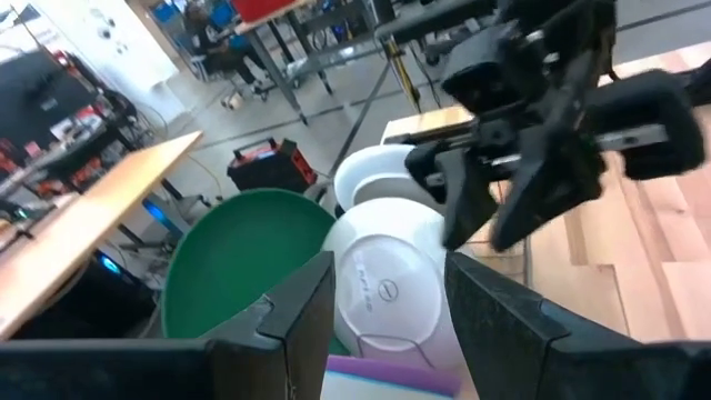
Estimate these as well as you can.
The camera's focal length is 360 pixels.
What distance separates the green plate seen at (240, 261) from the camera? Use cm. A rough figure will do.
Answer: 43
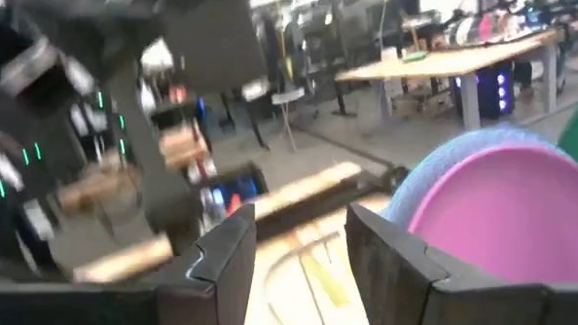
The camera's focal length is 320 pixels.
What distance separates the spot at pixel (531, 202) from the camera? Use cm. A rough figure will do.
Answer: 22
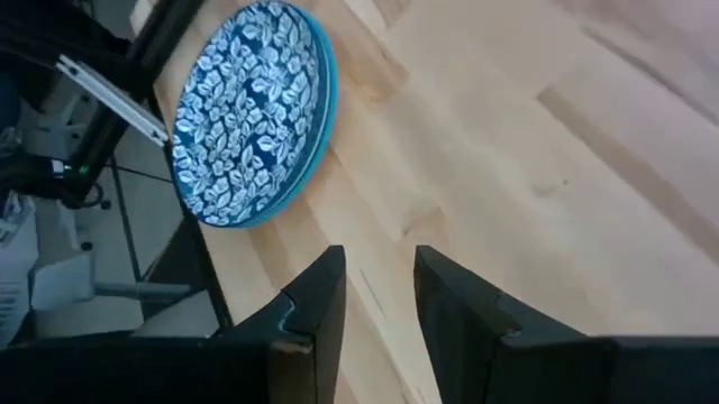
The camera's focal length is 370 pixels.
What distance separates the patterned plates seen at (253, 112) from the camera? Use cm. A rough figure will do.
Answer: 34
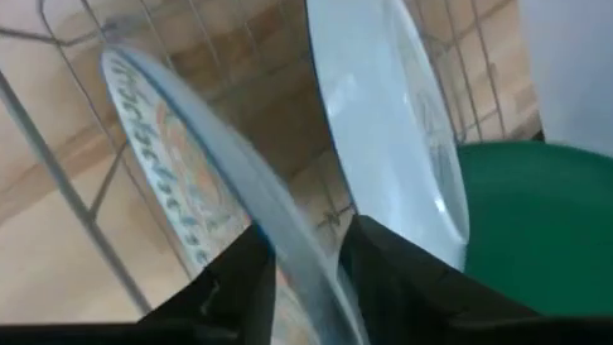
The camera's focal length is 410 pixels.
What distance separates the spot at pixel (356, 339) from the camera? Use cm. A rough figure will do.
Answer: 10
